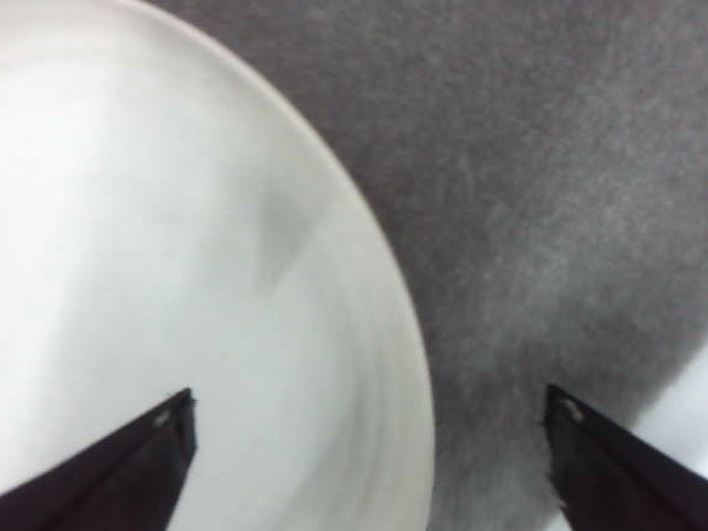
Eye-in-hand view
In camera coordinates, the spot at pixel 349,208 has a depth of 12.1 cm.
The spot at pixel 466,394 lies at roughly 13.8 cm from the camera.
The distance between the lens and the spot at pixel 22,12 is 13.4 cm.
